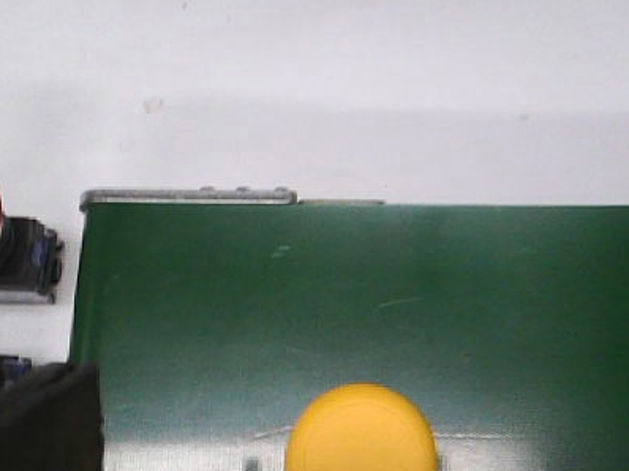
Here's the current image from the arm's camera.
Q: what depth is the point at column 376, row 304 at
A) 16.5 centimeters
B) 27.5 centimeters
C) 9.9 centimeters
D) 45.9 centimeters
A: B)
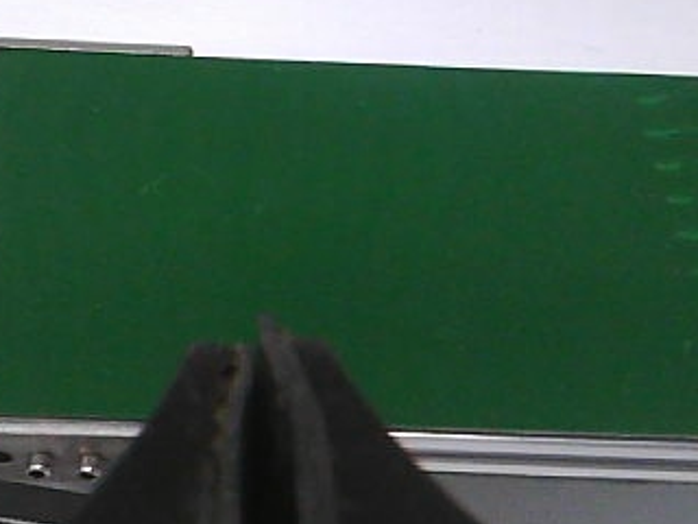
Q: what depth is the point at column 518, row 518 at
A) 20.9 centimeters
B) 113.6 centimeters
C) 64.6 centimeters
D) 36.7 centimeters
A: D)
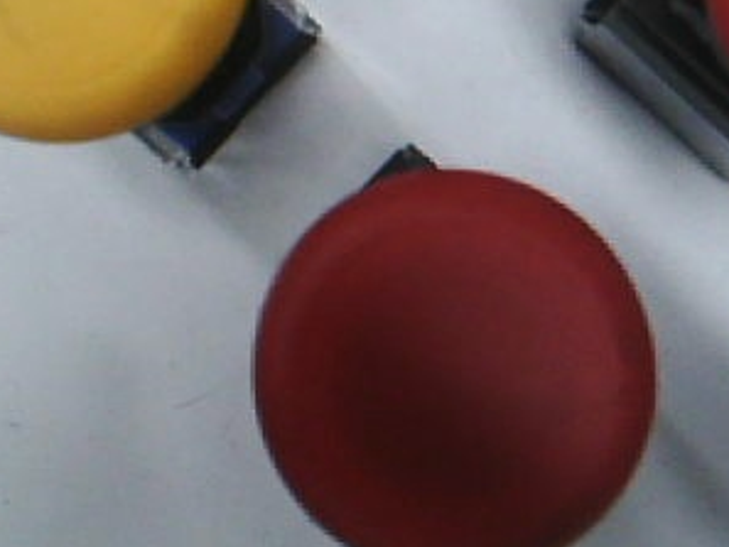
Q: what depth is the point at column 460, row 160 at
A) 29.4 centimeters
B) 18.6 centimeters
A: B)
